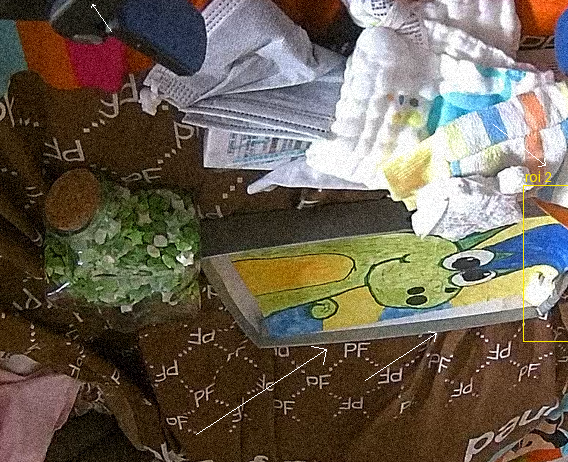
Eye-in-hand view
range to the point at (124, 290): 430 millimeters
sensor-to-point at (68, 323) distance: 536 millimeters
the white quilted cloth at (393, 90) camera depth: 267 millimeters
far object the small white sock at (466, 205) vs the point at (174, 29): the small white sock at (466, 205)
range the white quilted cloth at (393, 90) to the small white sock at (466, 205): 73 millimeters
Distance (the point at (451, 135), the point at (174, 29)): 192 millimeters
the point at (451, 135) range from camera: 269 millimeters
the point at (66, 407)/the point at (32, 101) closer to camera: the point at (32, 101)
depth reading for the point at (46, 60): 276 millimeters
